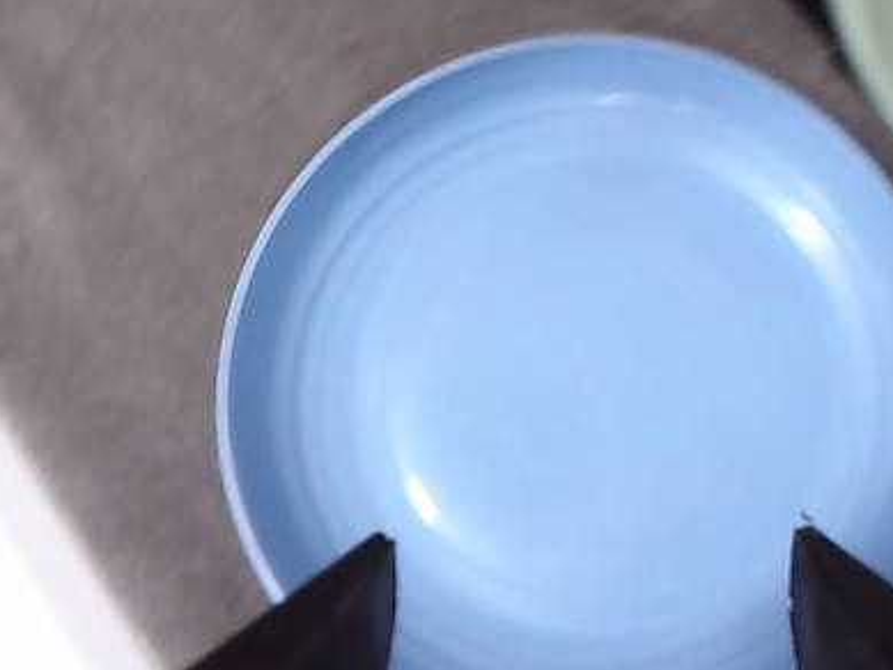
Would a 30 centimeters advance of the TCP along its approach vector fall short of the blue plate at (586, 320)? no
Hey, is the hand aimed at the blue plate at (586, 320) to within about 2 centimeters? no
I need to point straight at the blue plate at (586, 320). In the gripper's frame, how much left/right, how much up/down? left by 0.1 centimeters and down by 3.9 centimeters
